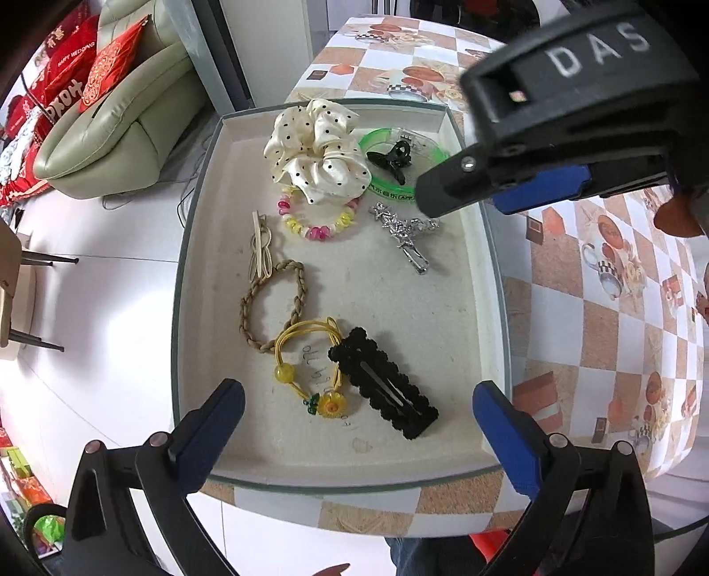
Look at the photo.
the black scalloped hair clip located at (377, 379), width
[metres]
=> About 0.027 metres.
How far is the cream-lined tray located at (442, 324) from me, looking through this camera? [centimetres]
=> About 18.7 centimetres.
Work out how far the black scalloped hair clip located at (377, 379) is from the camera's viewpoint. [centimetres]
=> About 16.9 centimetres.
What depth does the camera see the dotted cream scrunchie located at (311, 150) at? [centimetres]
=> About 17.8 centimetres.
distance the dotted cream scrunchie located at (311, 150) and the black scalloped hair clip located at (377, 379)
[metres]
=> About 0.168 metres.
